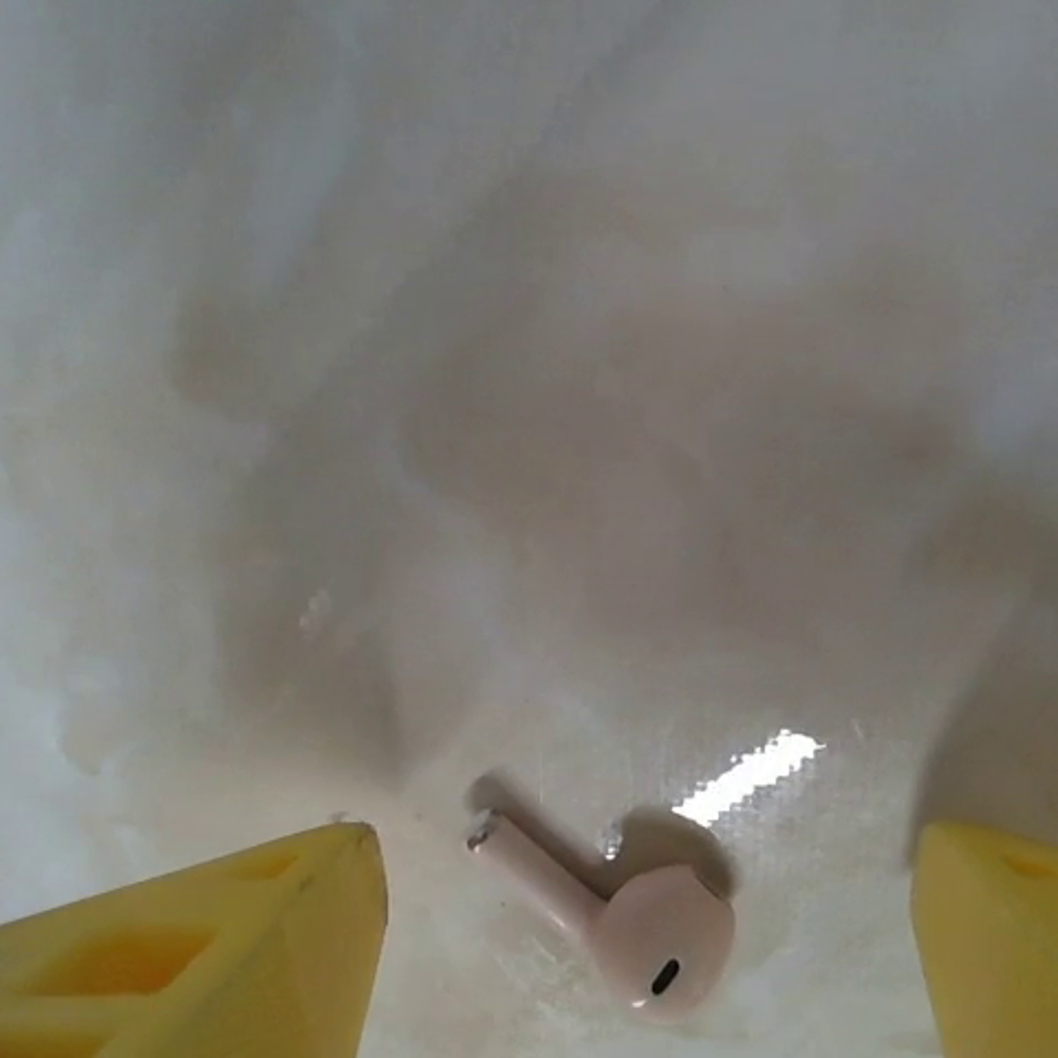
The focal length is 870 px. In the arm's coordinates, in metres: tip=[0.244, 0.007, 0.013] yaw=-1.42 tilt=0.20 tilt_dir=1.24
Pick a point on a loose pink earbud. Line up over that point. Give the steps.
Loose pink earbud: at (624, 920)
Where the gripper would land: (659, 825)
Offset right in the image: about -0.004 m
Offset up in the image: about -0.014 m
Image right, in the arm's axes = (cos(yaw), sin(yaw)) = (cos(-1.42), sin(-1.42)) = (0.150, -0.989)
Image up, in the arm's axes = (-sin(yaw), cos(yaw)) = (0.989, 0.150)
Move = offset right * image right + offset up * image up = -0.004 * (0.150, -0.989) + (-0.014) * (0.989, 0.150) = (-0.014, 0.002) m
Target = tip + move = (0.244, 0.007) + (-0.014, 0.002) = (0.230, 0.009) m
Distance to move = sqrt((-0.014)^2 + 0.002^2) = 0.014 m
Already lined up (within 0.02 m)? 0.014 < 0.02, so yes
